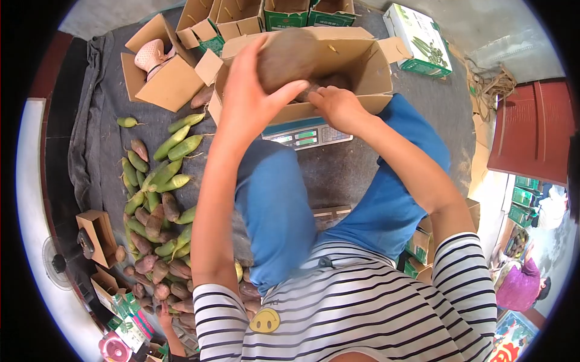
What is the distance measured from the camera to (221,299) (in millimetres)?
202

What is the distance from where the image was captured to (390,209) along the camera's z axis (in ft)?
1.187

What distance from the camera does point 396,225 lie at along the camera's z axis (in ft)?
1.188

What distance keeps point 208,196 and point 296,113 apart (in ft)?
0.844

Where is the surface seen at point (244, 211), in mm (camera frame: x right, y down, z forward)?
(-89, 54, 282)

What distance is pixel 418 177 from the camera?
0.259 m

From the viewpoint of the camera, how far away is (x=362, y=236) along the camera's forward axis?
41.3 cm

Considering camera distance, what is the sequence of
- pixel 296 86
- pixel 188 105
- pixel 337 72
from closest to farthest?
pixel 296 86, pixel 337 72, pixel 188 105

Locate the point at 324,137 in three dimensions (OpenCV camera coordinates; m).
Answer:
(0.086, -0.146, 0.669)

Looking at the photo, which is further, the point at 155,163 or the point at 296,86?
the point at 155,163

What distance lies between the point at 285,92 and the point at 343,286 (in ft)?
0.905

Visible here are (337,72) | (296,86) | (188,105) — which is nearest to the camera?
(296,86)

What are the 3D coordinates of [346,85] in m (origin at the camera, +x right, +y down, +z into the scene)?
(0.146, -0.294, 0.534)

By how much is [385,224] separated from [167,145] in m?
0.833

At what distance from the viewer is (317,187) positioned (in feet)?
2.399

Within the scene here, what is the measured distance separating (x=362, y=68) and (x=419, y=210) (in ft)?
1.372

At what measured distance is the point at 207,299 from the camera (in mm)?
197

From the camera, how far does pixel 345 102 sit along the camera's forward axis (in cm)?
29.9

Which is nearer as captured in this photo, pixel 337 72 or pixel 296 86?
pixel 296 86

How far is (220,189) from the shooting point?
20.2 centimetres

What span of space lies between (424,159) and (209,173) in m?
0.317

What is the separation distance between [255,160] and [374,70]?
1.277 feet
